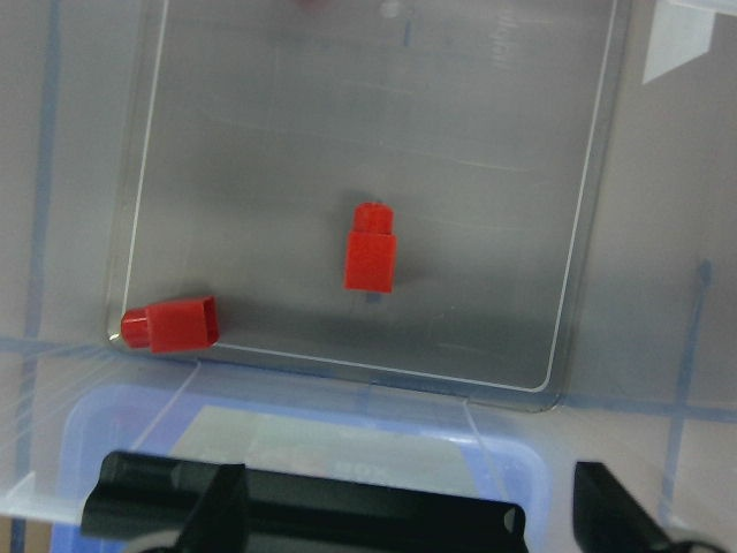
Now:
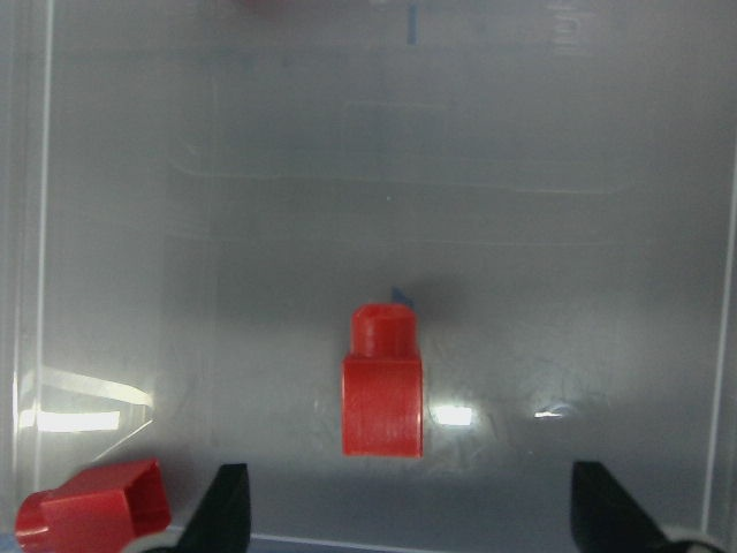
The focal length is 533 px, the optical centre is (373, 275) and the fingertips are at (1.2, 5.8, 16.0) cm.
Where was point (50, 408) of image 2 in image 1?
[138, 260]
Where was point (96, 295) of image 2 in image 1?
[180, 184]
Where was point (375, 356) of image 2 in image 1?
[369, 231]
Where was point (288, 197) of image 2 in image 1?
[317, 134]
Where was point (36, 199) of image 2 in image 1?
[144, 115]
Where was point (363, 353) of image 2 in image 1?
[361, 228]
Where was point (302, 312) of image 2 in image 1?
[319, 207]
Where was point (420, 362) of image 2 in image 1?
[395, 238]
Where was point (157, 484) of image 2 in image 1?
[213, 312]
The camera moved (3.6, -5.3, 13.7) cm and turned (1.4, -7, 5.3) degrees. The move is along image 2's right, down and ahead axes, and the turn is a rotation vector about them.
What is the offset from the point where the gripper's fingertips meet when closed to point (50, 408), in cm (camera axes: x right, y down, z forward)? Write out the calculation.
Match in image 1: (138, 260)
Lens distortion: small
Without the rotation = (138, 260) rotated by (-1.4, 7, -5.3) degrees = (212, 291)
Disparity in x = 212 - 50 = 162 px
Pixels from centre = 212 - 373 = -161 px
Depth = (focal length * move right - pixels from centre * move ahead) / disparity = (533 * 3.6 - (-161) * 13.7) / 162 = (1918.8 - (-2205.7)) / 162 = 4124.5 / 162 = 25.5 cm
Right of the camera = (x - centre x) * depth / focal length = (50 - 373) * 25.5 / 533 = -15.5 cm
Down from the camera = (y - centre y) * depth / focal length = (408 - 275) * 25.5 / 533 = 6.4 cm
Offset = (right, down, depth) - fingertips = (-15.5, 6.4, 25.5) - (1.2, 5.8, 16.0) = (-16.7, 0.6, 9.5) cm
Between the fingers? no
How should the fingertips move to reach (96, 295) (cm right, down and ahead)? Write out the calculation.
Match in image 1: (180, 184)
Lens distortion: small
Without the rotation = (180, 184) rotated by (-1.4, 7, -5.3) degrees = (245, 215)
Disparity in x = 245 - 96 = 149 px
Pixels from centre = 245 - 373 = -128 px
Depth = (focal length * move right - pixels from centre * move ahead) / disparity = (533 * 3.6 - (-128) * 13.7) / 149 = (1918.8 - (-1753.6)) / 149 = 3672.4 / 149 = 24.6 cm
Right of the camera = (x - centre x) * depth / focal length = (96 - 373) * 24.6 / 533 = -12.8 cm
Down from the camera = (y - centre y) * depth / focal length = (295 - 275) * 24.6 / 533 = 0.9 cm
Offset = (right, down, depth) - fingertips = (-12.8, 0.9, 24.6) - (1.2, 5.8, 16.0) = (-14.0, -4.9, 8.6) cm
Between the fingers? no
